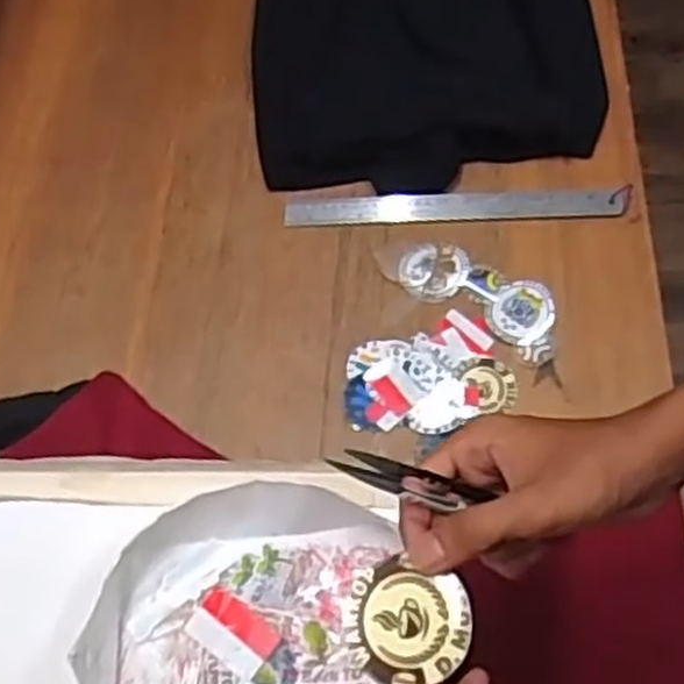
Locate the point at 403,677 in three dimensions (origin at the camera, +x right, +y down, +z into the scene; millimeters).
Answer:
(29, 150, 414)

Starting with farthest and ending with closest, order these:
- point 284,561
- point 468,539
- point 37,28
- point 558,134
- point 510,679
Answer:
1. point 37,28
2. point 558,134
3. point 510,679
4. point 284,561
5. point 468,539

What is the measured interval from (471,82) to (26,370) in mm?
505

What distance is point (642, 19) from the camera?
1850mm

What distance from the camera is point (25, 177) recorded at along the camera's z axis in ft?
3.015

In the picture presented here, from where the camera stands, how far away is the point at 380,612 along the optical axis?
0.425 metres

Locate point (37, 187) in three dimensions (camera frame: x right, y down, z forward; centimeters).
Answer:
(-30.0, -15.5, 91.0)

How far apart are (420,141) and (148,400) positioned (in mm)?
349

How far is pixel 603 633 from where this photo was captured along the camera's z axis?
0.702 metres

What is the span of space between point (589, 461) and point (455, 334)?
0.389 meters

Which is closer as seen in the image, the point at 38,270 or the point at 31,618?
the point at 31,618

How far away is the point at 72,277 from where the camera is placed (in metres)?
0.869

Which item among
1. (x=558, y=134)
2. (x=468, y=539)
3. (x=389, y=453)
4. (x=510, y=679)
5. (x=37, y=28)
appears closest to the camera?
(x=468, y=539)

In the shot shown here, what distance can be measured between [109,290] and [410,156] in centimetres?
31.3

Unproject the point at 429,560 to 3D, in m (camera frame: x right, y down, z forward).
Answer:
(0.042, 0.102, 0.426)

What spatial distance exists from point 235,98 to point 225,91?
0.64 inches

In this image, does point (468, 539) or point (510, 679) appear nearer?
point (468, 539)

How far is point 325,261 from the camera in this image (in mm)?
851

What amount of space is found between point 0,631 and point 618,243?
589 millimetres

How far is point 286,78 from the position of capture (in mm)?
914

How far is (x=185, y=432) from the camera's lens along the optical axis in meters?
0.782

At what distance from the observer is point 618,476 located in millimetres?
422

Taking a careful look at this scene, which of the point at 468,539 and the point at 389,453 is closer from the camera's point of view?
the point at 468,539
